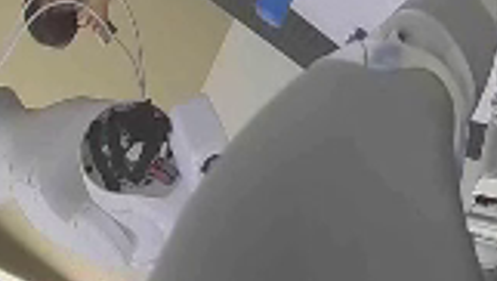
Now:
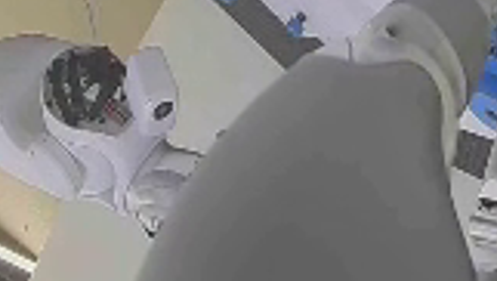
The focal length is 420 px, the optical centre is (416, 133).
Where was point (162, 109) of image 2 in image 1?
[211, 162]
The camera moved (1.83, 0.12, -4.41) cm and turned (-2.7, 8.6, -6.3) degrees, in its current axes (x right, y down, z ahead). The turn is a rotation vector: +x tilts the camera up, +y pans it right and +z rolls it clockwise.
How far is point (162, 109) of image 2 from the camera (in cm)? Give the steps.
Match in image 1: (211, 162)
Lens distortion: too large to triangulate
Depth: about 30.1 cm
